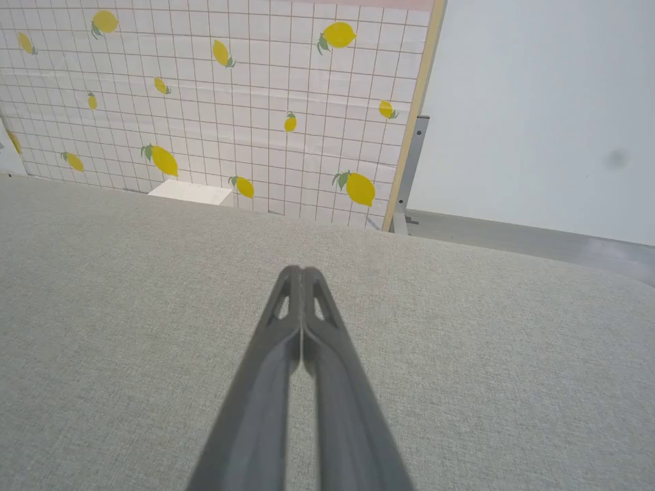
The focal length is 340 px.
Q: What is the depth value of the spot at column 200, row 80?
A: It's roughly 32.4in from the lens.
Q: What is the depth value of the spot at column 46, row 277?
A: It's roughly 11.5in from the lens.
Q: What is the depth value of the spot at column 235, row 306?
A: It's roughly 11.6in from the lens.
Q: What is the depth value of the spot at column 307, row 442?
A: It's roughly 8.2in from the lens.
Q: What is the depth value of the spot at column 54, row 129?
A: It's roughly 37.7in from the lens.
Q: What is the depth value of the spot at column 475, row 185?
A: It's roughly 40.8in from the lens.
